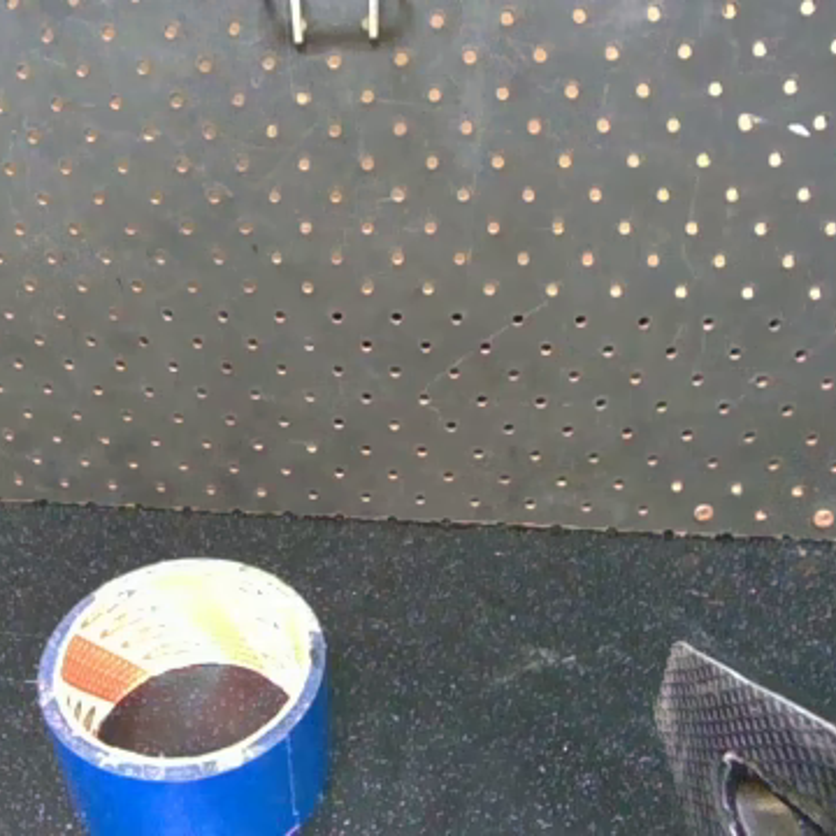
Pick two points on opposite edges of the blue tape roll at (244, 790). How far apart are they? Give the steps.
Real size ~ 8.6 cm
Edge pixels: (40, 696), (328, 696)
Size in pixels = 328 - 40 = 288 px
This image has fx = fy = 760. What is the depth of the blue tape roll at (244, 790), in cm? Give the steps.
Distance = focal length * real size / size in pixels = 760 * 8.6 / 288 = 22.7 cm
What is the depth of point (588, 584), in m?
0.328
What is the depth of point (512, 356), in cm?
32.7
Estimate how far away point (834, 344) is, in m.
0.304
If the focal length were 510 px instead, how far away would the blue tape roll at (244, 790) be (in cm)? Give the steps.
Distance = focal length * real size / size in pixels = 510 * 8.6 / 288 = 15.2 cm
